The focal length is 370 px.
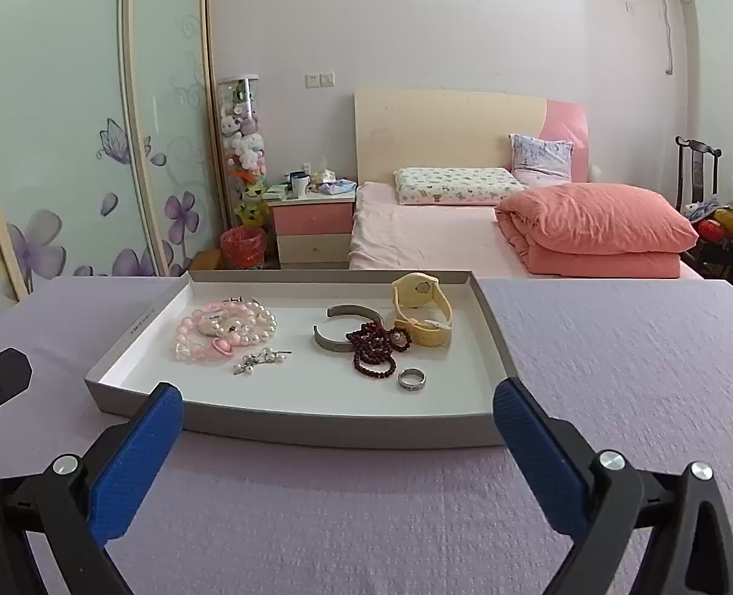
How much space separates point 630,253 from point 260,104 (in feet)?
6.818

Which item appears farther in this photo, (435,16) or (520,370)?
(435,16)

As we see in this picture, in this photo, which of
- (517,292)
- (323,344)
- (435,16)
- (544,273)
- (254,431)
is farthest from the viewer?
(435,16)

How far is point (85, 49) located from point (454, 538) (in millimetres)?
1659

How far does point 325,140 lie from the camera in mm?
2092

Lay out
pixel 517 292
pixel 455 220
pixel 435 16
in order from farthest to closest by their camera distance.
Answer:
pixel 435 16, pixel 455 220, pixel 517 292

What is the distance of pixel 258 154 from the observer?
1987 millimetres

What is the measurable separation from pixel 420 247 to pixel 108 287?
1.061m

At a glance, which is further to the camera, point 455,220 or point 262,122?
point 262,122

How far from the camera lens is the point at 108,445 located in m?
0.069

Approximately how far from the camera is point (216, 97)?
191.8cm

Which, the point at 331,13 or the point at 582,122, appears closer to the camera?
the point at 331,13

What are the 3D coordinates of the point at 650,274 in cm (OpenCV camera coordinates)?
(99.5, -6.2, 102.2)

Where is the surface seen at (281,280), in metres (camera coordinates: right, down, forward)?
(-0.094, -0.018, 0.405)

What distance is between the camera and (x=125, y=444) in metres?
0.071

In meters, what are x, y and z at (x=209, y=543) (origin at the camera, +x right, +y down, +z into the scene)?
(-0.085, 0.142, 0.165)

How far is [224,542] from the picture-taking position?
166 mm

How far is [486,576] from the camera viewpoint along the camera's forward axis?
5.84 inches

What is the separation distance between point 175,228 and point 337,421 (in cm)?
178.5

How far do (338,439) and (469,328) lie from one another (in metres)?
0.180

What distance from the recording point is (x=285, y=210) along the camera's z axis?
1957 millimetres

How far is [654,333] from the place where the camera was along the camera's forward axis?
32.0 centimetres

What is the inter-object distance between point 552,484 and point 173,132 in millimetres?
2004
